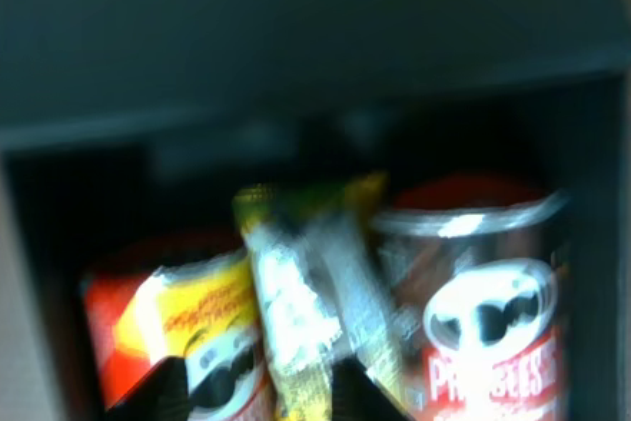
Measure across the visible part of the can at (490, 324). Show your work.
Actual size ≈ 6.1 cm
Opposite edges: (398, 324), (565, 324)
Size in the image = 565 - 398 = 167 px
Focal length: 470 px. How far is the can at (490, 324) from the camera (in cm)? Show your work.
Distance from the camera = focal length × actual size / size in the image = 470 × 6.1 / 167 = 17.2 cm
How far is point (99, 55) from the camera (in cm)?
14.1
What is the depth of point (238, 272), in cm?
16.9
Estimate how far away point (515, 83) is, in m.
0.13
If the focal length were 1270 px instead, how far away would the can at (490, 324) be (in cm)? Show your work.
Distance from the camera = focal length × actual size / size in the image = 1270 × 6.1 / 167 = 46.4 cm
